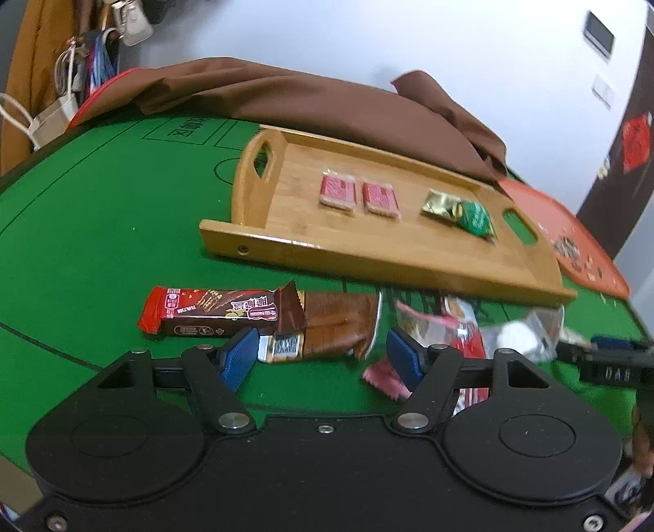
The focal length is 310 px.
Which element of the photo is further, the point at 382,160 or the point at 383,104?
the point at 383,104

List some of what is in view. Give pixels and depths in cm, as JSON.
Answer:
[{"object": "brown wrapper", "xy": [335, 327], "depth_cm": 16.3}]

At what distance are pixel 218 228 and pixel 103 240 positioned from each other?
10.4 centimetres

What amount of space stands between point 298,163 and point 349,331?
0.246 m

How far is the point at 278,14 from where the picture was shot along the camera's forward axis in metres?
0.750

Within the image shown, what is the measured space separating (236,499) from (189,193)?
0.921 ft

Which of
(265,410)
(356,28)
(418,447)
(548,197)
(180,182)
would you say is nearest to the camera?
(418,447)

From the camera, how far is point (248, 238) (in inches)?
7.85

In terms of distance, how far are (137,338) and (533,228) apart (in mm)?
435

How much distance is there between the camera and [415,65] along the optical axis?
860 millimetres

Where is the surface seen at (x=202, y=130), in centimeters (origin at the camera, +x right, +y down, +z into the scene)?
(-18.7, -19.3, 40.6)

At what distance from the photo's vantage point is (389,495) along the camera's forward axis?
0.039m

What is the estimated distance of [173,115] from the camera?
44.2 centimetres

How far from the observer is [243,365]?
11.9 centimetres

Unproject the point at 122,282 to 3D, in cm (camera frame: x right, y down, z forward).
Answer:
(-13.7, 1.6, 17.2)

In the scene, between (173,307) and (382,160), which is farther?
(382,160)

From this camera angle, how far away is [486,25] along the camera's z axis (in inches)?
28.71

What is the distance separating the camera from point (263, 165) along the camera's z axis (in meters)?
0.333
